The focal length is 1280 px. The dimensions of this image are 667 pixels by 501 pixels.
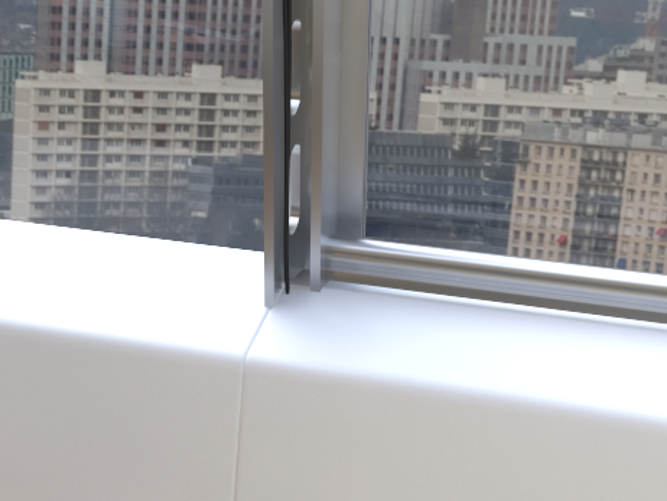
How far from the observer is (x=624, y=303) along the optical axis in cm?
288

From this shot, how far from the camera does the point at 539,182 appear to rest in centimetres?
297

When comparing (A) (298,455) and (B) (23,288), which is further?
(B) (23,288)

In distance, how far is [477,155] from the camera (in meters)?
2.98

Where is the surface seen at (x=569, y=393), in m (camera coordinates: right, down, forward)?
(0.47, 0.28, 2.64)

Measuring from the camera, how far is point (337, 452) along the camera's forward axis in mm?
2721

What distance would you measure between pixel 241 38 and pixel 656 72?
36.2 inches

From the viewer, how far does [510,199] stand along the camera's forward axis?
3.01 metres

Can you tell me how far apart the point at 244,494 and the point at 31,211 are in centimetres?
103

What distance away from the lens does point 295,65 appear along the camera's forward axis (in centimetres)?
288

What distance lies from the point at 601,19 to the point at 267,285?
3.01ft

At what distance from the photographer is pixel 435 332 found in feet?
9.27

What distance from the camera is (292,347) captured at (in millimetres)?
2766

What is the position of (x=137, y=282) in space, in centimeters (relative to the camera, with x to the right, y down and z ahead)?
(-46, 8, 299)

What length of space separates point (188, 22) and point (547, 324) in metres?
1.07

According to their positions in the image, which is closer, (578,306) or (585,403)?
(585,403)

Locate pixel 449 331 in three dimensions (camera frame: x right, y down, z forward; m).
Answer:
(0.25, 0.17, 2.83)

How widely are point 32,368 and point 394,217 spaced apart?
0.93 meters

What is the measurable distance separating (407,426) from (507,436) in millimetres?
200

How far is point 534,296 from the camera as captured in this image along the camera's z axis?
9.58 feet

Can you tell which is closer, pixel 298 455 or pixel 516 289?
pixel 298 455
